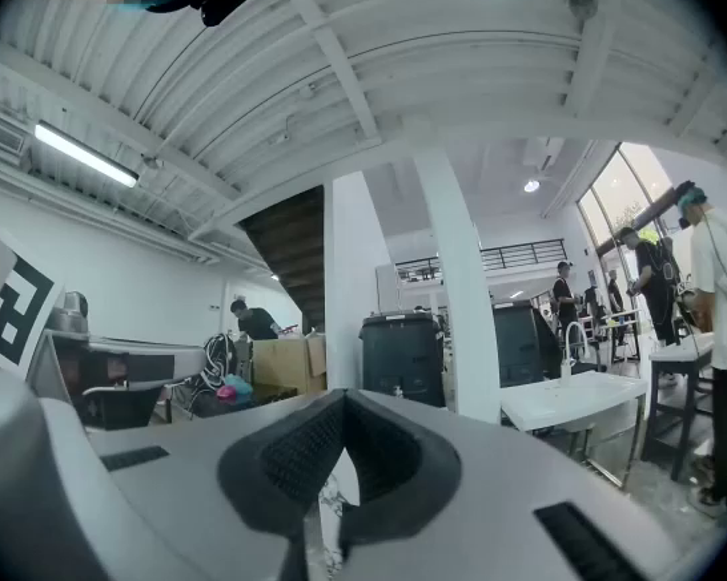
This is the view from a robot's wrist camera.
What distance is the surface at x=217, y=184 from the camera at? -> 1692 millimeters
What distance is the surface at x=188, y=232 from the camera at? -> 2251 millimeters
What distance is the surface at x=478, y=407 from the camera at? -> 833 millimeters
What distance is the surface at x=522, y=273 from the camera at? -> 5502 millimeters
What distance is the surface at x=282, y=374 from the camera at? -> 1263 millimeters
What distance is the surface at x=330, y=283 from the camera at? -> 1512 millimeters
